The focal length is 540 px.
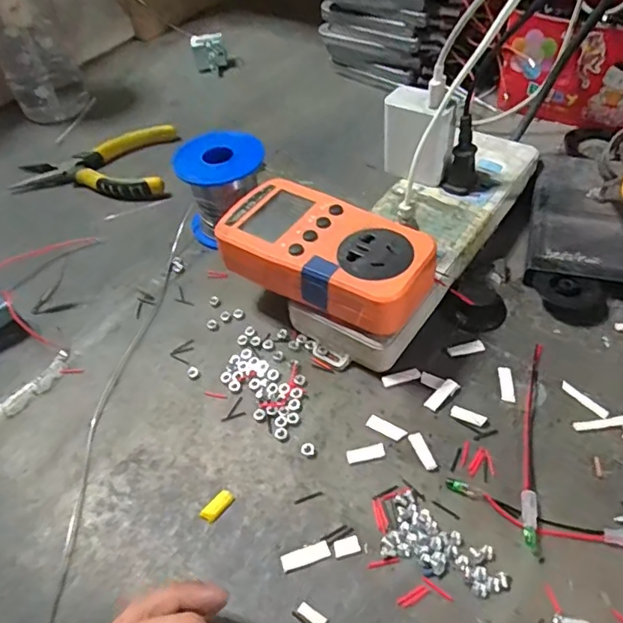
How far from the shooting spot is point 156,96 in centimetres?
64.2

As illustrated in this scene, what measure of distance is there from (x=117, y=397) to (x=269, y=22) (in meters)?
0.66

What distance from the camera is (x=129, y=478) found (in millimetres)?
303

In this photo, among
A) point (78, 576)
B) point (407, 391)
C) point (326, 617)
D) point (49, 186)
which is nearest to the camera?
point (326, 617)

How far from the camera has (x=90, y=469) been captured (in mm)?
308

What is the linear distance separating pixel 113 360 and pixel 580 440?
0.943 feet

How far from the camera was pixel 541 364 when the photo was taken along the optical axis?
0.33 metres

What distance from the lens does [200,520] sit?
0.28 meters

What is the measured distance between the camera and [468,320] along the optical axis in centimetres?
35.3

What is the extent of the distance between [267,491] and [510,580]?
12.4 cm

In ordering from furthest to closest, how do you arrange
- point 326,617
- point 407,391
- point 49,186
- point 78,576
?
1. point 49,186
2. point 407,391
3. point 78,576
4. point 326,617

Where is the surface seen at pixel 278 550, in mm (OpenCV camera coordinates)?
(-16, 117, 267)

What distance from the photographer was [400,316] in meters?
0.30

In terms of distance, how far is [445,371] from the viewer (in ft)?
1.07

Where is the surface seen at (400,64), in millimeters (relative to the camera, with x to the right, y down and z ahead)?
(91, -253, 555)

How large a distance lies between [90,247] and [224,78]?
0.33 metres

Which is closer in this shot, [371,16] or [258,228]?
[258,228]

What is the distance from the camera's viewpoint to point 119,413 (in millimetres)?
334

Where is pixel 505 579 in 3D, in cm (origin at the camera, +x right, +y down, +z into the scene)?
(8.8, 12.2, 24.6)

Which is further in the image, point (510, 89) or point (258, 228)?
point (510, 89)

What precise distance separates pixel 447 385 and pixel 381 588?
0.12 meters

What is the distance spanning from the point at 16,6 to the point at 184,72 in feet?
0.63

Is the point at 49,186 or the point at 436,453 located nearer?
the point at 436,453
